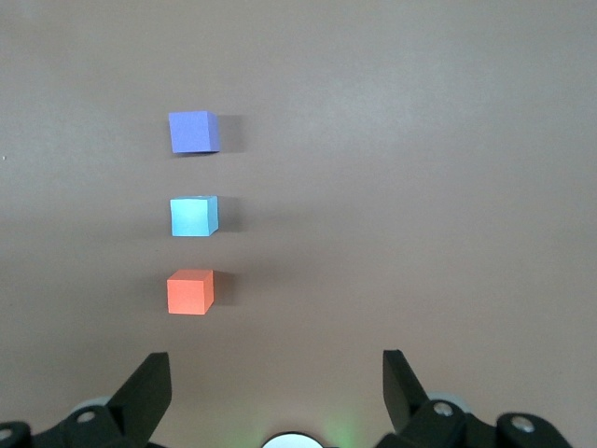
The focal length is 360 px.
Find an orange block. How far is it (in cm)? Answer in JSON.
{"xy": [189, 285], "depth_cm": 59.4}
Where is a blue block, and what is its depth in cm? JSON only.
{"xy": [193, 130], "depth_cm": 54.6}
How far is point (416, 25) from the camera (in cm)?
55.6
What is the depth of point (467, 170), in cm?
59.7
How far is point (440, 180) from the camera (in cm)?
60.2
